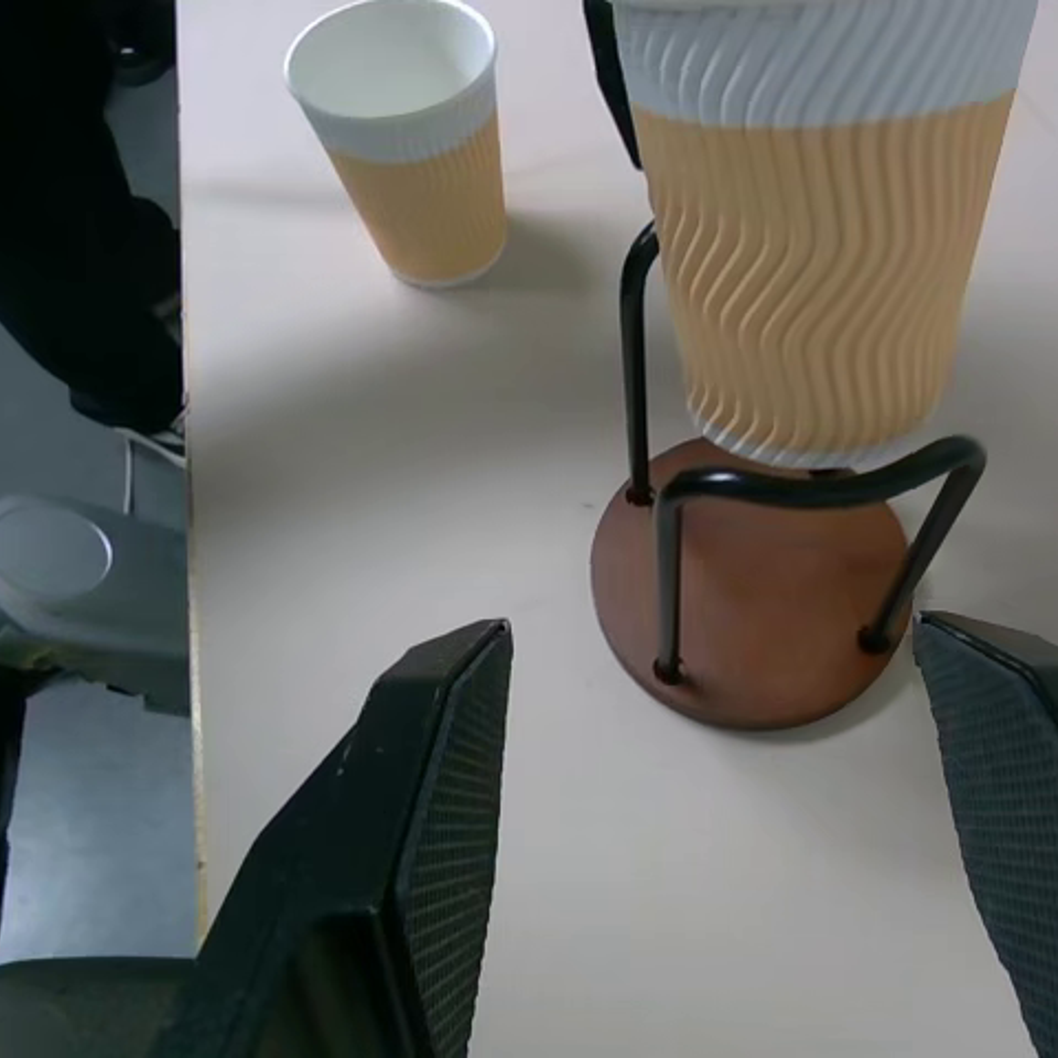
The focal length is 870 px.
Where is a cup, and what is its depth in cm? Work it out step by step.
Position in the image: (389, 76)
Edge pixels: (325, 148), (496, 137)
Size in pixels = √((496 − 325)² + (148 − 137)²) = 171 px
Physical size ≈ 6.0 cm
Depth = focal length × physical size ÷ size in pixels = 870 × 6.0 ÷ 171 = 30.5 cm
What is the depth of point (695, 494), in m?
0.17
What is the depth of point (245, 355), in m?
0.34
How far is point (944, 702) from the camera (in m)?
0.10
